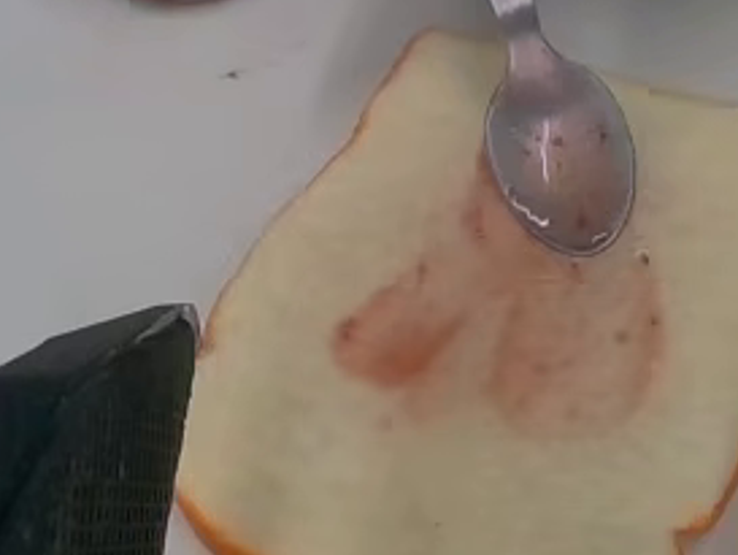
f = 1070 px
When the spoon near <542, 115> and the bread slice near <420, 456> are compared by distance to the camera, the closer is the bread slice.
Given the surface at <647, 328> and the surface at <460, 169>, the farther one from the lens is the surface at <460, 169>.
The surface at <571, 255> is at a depth of 0.21 m.
Judging by eye, the surface at <247, 63> is 0.28 m from the camera.
From where the picture was taken, the surface at <339, 136> is about 0.26 m away.
The surface at <487, 410> appears at a camera distance of 0.19 m.
The surface at <174, 439> appears at a camera distance of 0.10 m.
